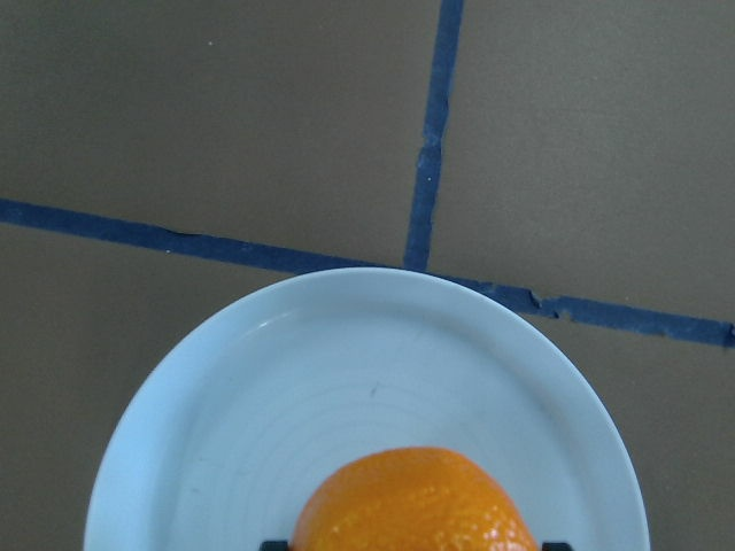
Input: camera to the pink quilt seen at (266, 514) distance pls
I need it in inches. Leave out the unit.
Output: not visible
Input: Distance of pixel (140, 351) from camera < 12 inches? (yes/no)
Output: yes
Input: Find the plate. Give the pixel, then the depth in inches.
Output: (286, 378), 8.4 inches
